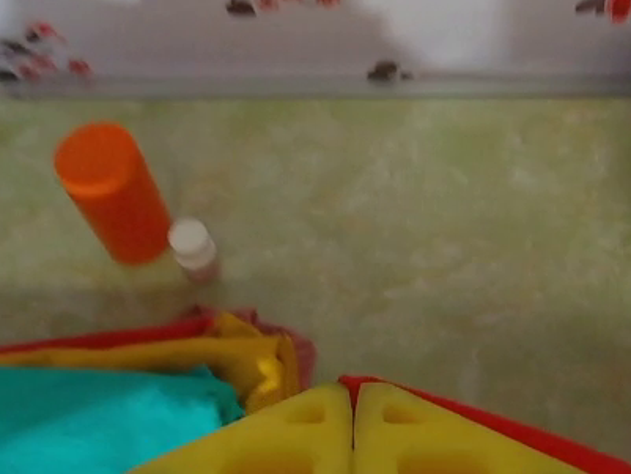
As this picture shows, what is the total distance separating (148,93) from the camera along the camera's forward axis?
0.558 m

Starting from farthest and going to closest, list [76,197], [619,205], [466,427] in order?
[619,205]
[76,197]
[466,427]

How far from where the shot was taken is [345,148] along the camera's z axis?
0.516 metres

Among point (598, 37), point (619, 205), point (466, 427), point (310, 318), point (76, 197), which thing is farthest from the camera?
point (598, 37)

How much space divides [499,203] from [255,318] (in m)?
0.211

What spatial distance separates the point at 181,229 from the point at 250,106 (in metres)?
0.164

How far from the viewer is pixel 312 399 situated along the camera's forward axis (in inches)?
3.39

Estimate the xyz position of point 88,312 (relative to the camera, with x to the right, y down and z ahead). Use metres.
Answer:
(-0.161, 0.053, 0.454)

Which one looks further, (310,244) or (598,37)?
(598,37)

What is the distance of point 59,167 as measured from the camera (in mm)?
382

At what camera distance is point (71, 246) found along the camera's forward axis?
18.91 inches

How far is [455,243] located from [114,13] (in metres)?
0.341

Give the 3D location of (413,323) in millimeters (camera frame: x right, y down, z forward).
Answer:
(70, 61, 443)

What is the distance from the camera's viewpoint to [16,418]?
1.029 feet

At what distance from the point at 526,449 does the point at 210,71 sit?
536mm

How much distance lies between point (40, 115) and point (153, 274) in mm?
197

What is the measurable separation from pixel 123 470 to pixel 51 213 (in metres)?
0.252

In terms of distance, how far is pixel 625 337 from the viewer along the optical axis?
1.421 feet

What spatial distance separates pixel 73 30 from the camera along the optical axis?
53.1 centimetres

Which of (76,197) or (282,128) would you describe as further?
(282,128)

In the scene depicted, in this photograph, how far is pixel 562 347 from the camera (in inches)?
16.99

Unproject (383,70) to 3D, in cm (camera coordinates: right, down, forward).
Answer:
(6.3, -15.6, 56.4)
